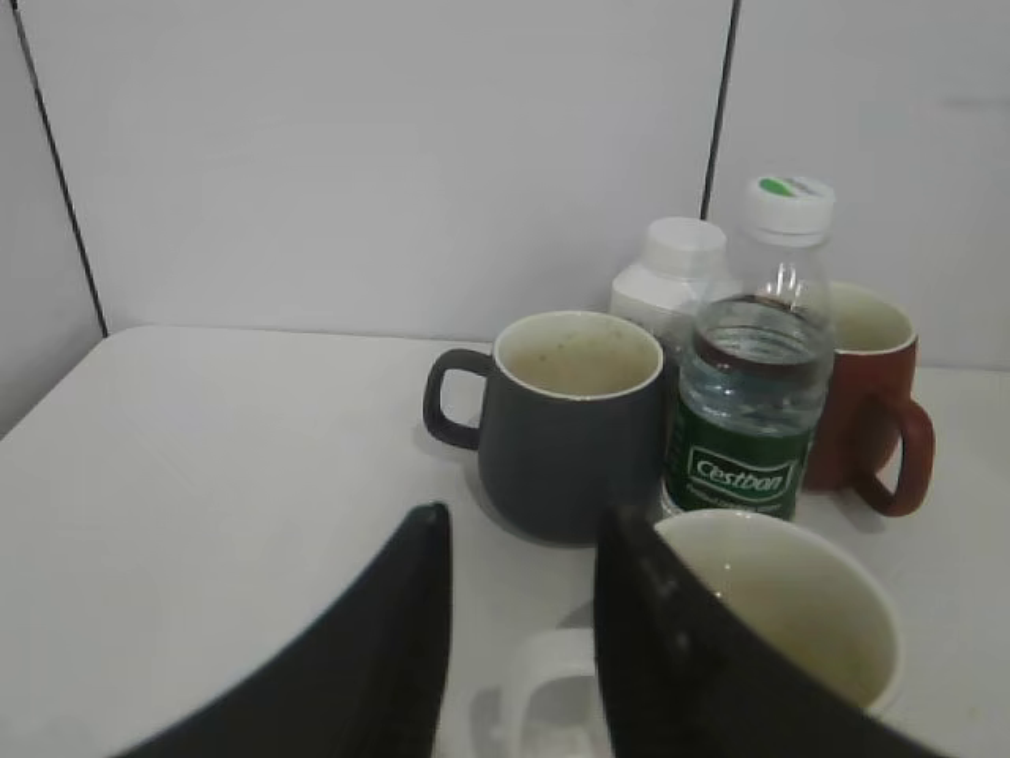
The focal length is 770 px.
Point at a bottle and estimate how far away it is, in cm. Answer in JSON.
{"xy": [759, 356], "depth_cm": 30.4}
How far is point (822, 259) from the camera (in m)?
0.486
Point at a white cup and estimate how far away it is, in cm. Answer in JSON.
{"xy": [786, 583], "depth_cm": 26.2}
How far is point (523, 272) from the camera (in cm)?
50.7
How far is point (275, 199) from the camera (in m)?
0.485
